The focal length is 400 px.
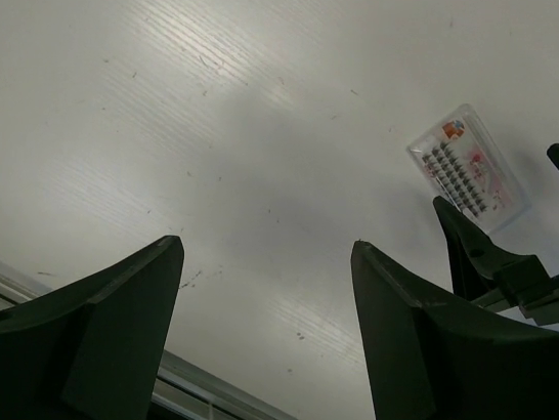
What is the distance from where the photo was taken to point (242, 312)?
38.2 centimetres

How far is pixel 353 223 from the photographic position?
0.365 m

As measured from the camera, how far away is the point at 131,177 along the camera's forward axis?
1.112 ft

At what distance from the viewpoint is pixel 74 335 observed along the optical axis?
74 mm

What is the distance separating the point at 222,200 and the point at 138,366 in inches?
9.76

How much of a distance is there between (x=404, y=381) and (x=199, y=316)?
1.041ft

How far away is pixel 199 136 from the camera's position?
0.334 meters

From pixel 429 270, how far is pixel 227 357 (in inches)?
8.34

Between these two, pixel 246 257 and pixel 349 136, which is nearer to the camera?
pixel 349 136

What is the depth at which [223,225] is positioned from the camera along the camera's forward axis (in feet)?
1.171

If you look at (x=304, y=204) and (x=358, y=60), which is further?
(x=304, y=204)

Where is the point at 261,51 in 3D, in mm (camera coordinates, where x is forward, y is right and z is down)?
(319, -14, -127)

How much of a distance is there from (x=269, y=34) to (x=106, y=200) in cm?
19.4

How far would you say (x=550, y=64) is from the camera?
338mm

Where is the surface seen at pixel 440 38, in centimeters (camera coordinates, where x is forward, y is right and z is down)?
(32.6, 13.3, -14.1)

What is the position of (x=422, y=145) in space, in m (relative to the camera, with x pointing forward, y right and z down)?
(0.350, 0.125, -0.056)

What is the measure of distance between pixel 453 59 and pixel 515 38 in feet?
0.183

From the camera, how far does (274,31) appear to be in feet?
1.035

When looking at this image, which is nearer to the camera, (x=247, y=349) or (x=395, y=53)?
(x=395, y=53)

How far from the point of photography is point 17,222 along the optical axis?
0.343m

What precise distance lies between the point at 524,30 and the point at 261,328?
35.0 cm
